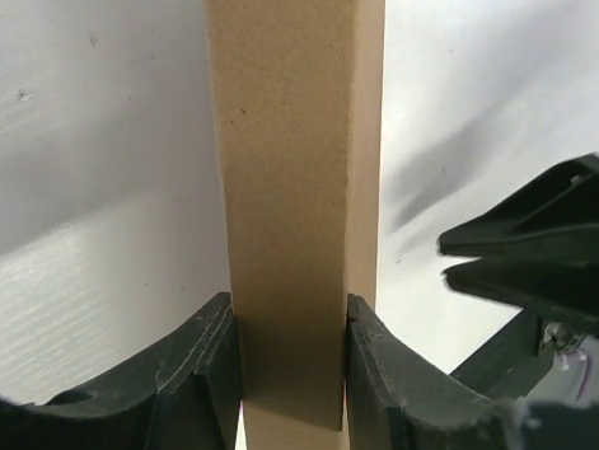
Prompt: Depth estimate for the point at (293, 130), please. Give it in cm. Answer in JSON.
Response: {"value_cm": 10.4}

Prompt: How far do you reckon the point at (415, 46) is from the point at (121, 137)? Give it in cm. Answer in JSON.
Response: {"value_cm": 15.6}

Prompt: For the log: distance between the point at (167, 262) and the point at (585, 198)? Give it in cm. Answer in JSON.
Response: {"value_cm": 19.0}

Prompt: Of the point at (516, 126) and the point at (167, 262), which has the smaller depth? Answer in JSON.
Response: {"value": "point at (167, 262)"}

Prompt: Does the point at (415, 46) fall at a range of less than 50 cm from the camera? Answer in JSON.
Response: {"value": true}

Prompt: How far does the point at (585, 198) lie from the point of view of this shot? Give it in cm. Answer in JSON.
Response: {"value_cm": 22.6}

Prompt: ok so the point at (406, 402) and the point at (121, 137), which one is further away from the camera in this shot
Answer in JSON.
Response: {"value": "point at (121, 137)"}

Prompt: how far is the point at (406, 402) from the point at (293, 130) in real life
Give it in cm. Answer in JSON.
Response: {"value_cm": 5.9}

